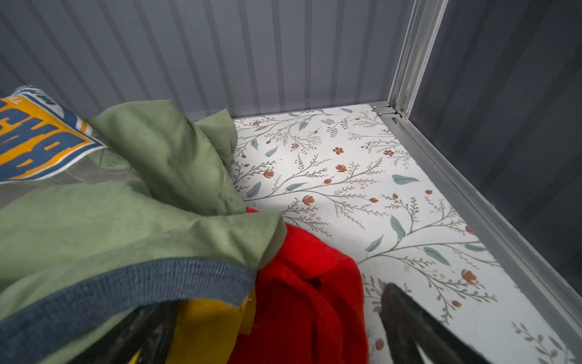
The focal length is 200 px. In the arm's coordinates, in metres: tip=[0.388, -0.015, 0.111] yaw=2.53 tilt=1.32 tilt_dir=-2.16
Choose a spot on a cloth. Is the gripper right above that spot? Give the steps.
Cloth: at (308, 328)
Where the gripper would land: (284, 332)
Error right in the picture ≈ 0.015 m
Error up in the picture ≈ 0.001 m
Picture right, in the arm's axes = (cos(yaw), sin(yaw)) = (cos(2.53), sin(2.53)) = (-0.819, 0.574)
Picture up, in the arm's axes = (-sin(yaw), cos(yaw)) = (-0.574, -0.819)
Move = error right * picture right + error up * picture up = 0.015 * (-0.819, 0.574) + 0.001 * (-0.574, -0.819) = (-0.013, 0.008) m
New position = tip + move = (0.388, -0.015) + (-0.013, 0.008) = (0.375, -0.007) m
Length of the move = sqrt((-0.013)^2 + 0.008^2) = 0.015 m
Lined up (within 0.02 m)? 0.015 < 0.02, so yes
